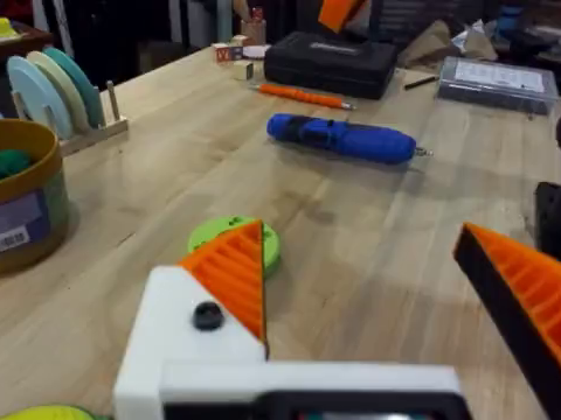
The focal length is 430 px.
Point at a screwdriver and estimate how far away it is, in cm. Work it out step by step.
Pixel: (343, 138)
Opposite edges: (267, 125), (415, 150)
Apparent size = √((415 - 267)² + (150 - 125)²) = 150 px
True size ≈ 20.8 cm
Distance = focal length · true size / apparent size = 430 · 20.8 / 150 = 59.6 cm
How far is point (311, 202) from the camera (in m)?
0.504
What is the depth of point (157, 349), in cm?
12.0
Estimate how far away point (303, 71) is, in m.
0.801
